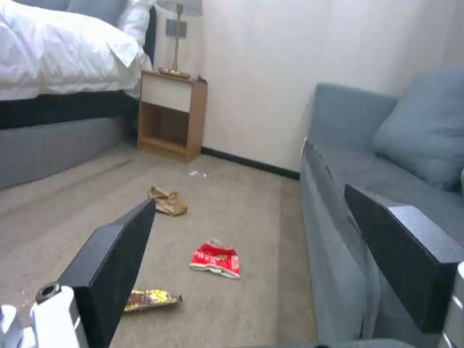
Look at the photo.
The Euclidean distance from the red packet @ (216, 257) to the brown bag @ (169, 204) measures thirty-five centimetres.
The real-world length of the red packet @ (216, 257) comes to approximately fifteen centimetres.
Seen from the camera, of the brown bag @ (169, 204) and the red packet @ (216, 257) the further one is the brown bag.
